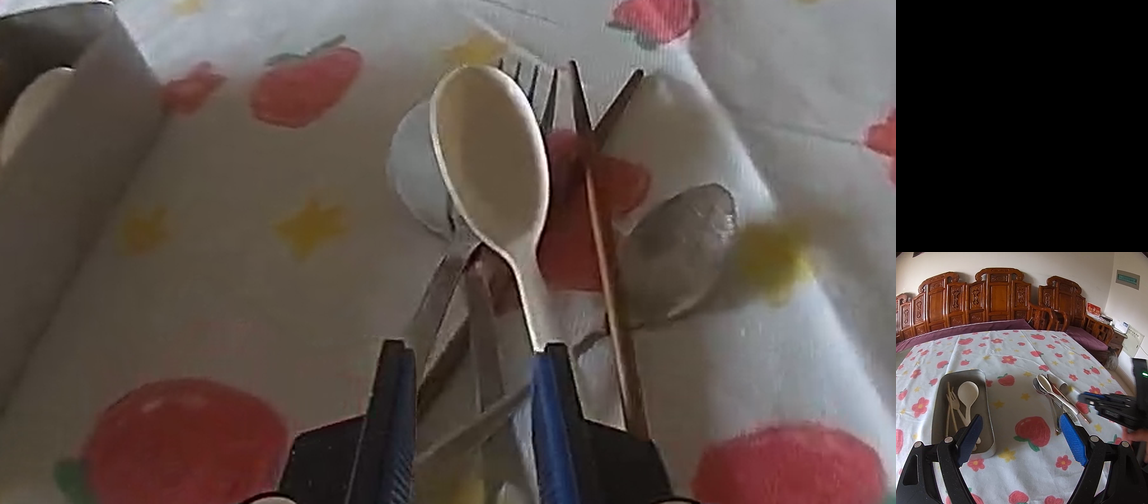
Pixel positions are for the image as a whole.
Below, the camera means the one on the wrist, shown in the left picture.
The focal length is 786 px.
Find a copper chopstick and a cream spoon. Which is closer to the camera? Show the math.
Copper chopstick: at (604, 262), depth ~ 21.6 cm
Cream spoon: at (490, 161), depth ~ 23.7 cm
Compare the depths: 21.6 < 23.7
Closer to the camera: copper chopstick
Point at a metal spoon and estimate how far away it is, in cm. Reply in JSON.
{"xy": [680, 249], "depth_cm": 21.3}
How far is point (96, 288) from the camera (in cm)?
26.4
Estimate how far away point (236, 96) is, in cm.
32.0
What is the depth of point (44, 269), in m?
0.26
